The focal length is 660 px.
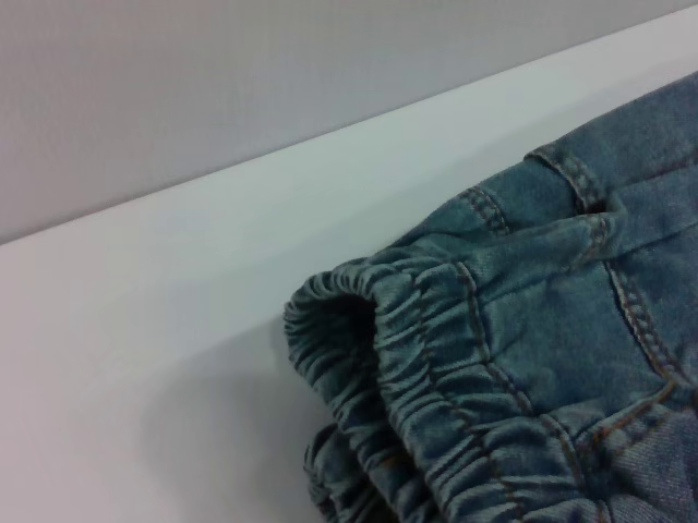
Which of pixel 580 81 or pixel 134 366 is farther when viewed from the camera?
pixel 580 81

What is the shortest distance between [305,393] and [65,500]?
0.09m

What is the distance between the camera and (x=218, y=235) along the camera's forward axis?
0.962 feet

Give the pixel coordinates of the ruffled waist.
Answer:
(404, 361)

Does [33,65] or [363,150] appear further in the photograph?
[363,150]

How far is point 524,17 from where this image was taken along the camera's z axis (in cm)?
33.5

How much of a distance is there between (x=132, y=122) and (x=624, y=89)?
0.832 ft

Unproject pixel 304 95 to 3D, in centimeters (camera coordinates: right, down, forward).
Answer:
(-1.7, -7.8, 30.2)

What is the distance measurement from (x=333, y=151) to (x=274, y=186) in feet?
0.12

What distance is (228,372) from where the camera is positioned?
25.6 cm

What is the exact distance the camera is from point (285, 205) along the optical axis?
0.997 ft

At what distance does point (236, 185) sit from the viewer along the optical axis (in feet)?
1.01

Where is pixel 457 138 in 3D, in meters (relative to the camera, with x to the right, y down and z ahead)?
(0.058, -0.064, 0.332)

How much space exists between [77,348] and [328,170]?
5.36 inches

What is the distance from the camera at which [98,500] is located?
228 mm

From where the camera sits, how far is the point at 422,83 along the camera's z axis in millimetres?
335

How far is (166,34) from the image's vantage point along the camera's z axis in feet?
0.80
